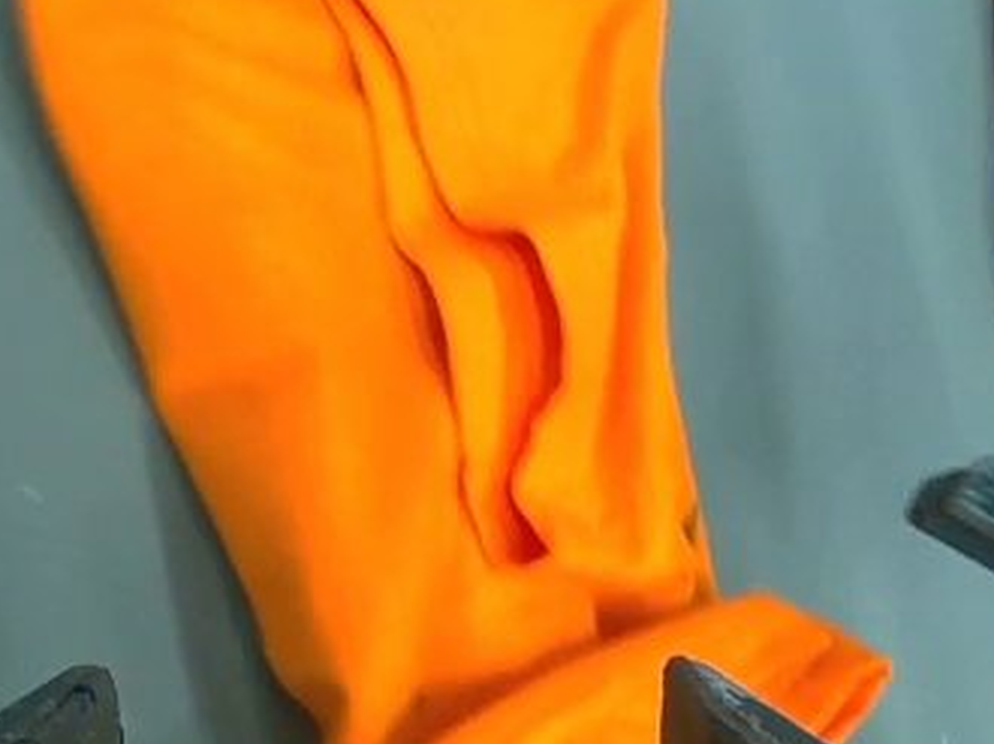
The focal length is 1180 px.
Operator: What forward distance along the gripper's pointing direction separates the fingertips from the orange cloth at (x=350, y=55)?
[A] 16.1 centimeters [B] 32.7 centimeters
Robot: A
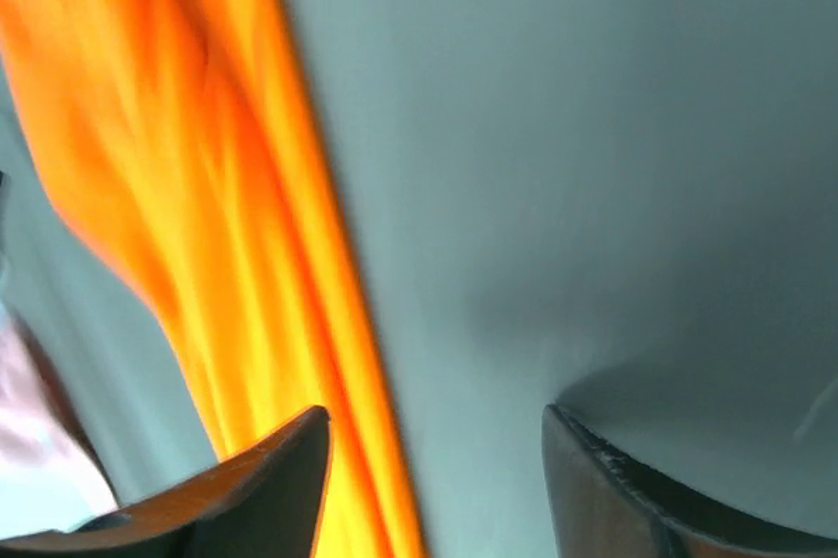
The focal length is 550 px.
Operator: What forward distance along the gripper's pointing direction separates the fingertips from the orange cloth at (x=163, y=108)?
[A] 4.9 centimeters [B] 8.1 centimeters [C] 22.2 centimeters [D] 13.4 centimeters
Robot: B
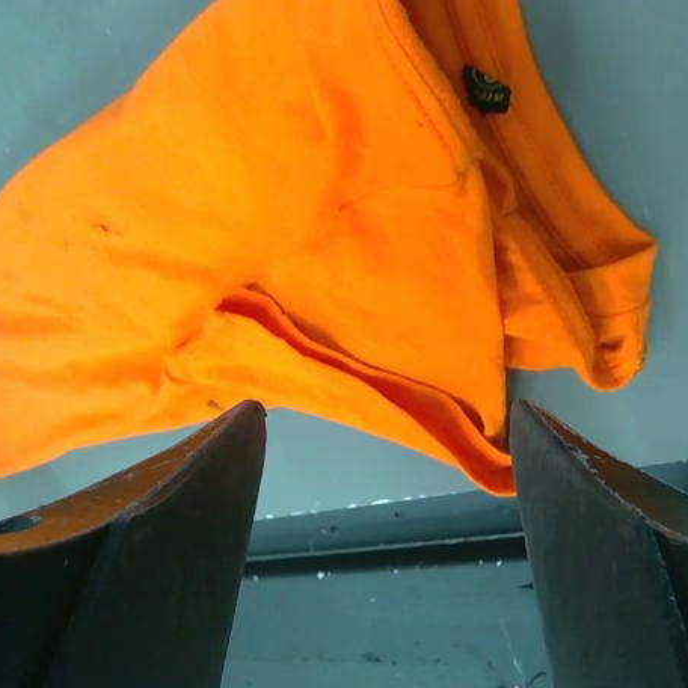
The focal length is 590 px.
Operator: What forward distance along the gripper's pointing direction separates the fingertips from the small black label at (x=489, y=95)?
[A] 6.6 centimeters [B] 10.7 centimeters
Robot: B
